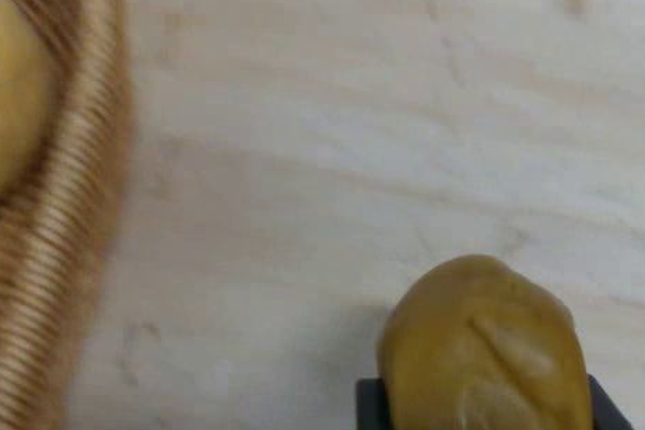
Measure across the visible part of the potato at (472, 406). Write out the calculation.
True size ≈ 3.9 cm
Opposite edges: (389, 414), (589, 397)
Size in the image = √((589 − 389)² + (414 − 397)²) = 201 px
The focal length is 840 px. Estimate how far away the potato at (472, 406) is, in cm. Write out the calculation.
Distance from the camera = focal length × true size / size in the image = 840 × 3.9 / 201 = 16.3 cm
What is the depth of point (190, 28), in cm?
30.8
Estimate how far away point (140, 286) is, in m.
0.281
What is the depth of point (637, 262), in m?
0.265
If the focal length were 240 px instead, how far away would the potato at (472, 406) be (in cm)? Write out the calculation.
Distance from the camera = focal length × true size / size in the image = 240 × 3.9 / 201 = 4.7 cm
